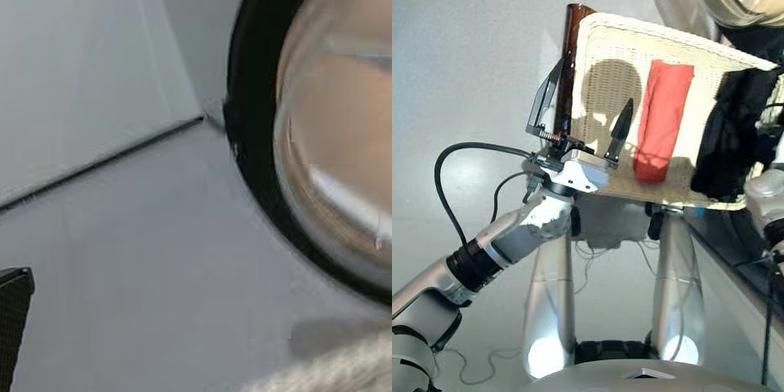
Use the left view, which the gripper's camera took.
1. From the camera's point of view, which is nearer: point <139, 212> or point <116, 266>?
point <116, 266>
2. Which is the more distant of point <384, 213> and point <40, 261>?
point <40, 261>
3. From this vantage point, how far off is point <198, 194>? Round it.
about 1.5 m
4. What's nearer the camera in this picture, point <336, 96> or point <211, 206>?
point <336, 96>
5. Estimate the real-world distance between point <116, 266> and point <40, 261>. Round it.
about 0.3 m
